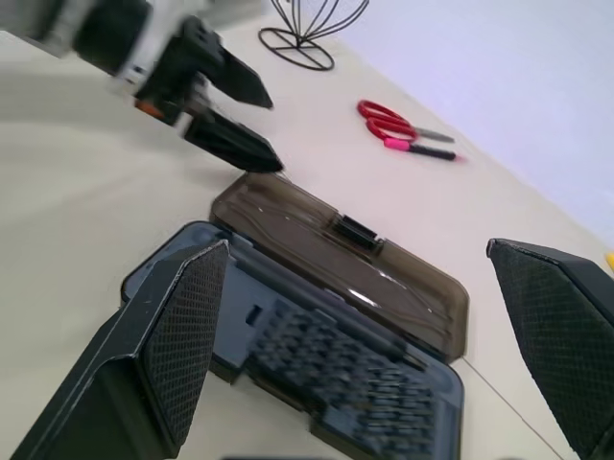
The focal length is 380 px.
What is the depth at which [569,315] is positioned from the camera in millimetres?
69

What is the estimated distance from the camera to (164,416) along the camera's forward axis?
64 mm

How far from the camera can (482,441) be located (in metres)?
0.233

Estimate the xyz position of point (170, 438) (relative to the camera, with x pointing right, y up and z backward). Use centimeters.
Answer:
(-2.3, -3.7, -6.6)

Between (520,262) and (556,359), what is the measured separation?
2.3 cm

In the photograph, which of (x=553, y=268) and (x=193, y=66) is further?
(x=193, y=66)

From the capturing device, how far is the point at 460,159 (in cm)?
55.8

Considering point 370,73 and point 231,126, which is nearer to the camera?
point 231,126

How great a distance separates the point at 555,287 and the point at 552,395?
0.072 feet

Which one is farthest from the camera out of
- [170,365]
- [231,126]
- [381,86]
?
[381,86]

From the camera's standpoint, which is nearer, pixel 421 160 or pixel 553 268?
pixel 553 268

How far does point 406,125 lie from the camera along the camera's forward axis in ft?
1.818

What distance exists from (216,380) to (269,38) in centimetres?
56.1

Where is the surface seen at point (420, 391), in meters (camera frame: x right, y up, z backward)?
(0.069, -0.094, -0.220)

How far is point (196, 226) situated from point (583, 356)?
212 millimetres

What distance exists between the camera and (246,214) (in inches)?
11.10

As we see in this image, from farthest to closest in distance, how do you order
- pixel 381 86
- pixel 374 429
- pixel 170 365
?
pixel 381 86, pixel 374 429, pixel 170 365

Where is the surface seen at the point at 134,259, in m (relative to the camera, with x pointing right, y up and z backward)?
(-0.102, -0.017, -0.228)

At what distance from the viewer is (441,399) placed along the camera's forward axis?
0.223 meters

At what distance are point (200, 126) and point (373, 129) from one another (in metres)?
0.317

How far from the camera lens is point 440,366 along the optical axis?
242mm

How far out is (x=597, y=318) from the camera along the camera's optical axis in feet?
0.210

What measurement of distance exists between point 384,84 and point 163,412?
0.686 meters
